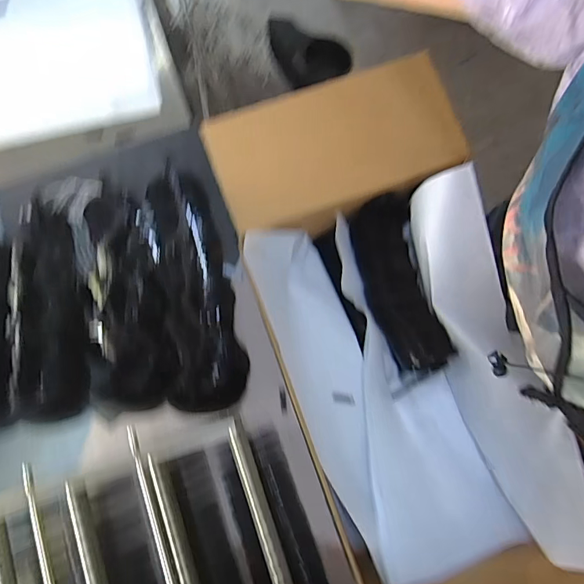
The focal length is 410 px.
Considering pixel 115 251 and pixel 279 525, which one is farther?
pixel 115 251

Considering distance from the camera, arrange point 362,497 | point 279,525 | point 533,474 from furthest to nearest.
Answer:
point 362,497, point 533,474, point 279,525

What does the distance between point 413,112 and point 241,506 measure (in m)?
0.471

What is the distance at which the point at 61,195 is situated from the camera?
488 mm

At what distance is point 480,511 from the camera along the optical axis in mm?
468

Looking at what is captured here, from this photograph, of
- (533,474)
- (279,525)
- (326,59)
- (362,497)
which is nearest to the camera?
(279,525)

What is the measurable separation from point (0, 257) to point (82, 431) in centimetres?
23.2

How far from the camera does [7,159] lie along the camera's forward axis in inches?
19.39

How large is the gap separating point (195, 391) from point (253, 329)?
8.9cm

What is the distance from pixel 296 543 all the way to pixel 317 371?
0.185m

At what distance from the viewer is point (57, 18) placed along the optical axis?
21.86 inches

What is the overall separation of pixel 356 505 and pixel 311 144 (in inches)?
16.25

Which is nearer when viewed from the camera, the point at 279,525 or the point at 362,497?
the point at 279,525

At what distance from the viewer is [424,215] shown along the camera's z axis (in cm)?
46.3

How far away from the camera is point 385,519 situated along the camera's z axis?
17.58 inches

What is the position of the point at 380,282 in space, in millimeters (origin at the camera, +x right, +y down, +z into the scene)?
(109, -12, 497)

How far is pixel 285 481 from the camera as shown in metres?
0.393

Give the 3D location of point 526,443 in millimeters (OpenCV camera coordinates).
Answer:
(243, 157, 422)

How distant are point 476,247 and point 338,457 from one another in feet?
0.927

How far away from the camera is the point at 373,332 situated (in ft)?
1.688

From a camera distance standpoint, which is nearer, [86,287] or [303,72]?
[86,287]

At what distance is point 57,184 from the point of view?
485mm

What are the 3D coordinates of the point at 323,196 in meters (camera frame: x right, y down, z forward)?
(0.038, -0.113, 0.481)
